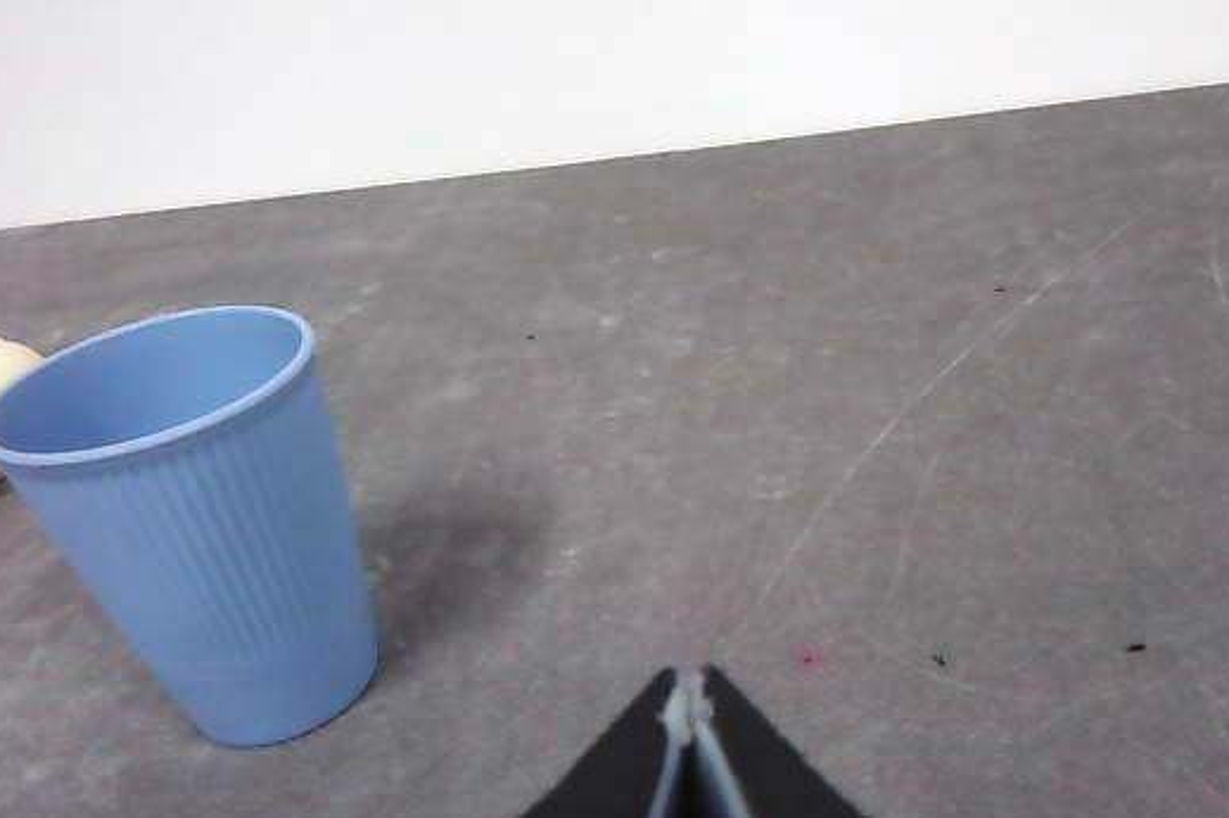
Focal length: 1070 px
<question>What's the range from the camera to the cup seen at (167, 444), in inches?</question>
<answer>About 9.6 in.</answer>
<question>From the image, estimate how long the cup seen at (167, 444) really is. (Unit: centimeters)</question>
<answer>About 11.8 cm.</answer>
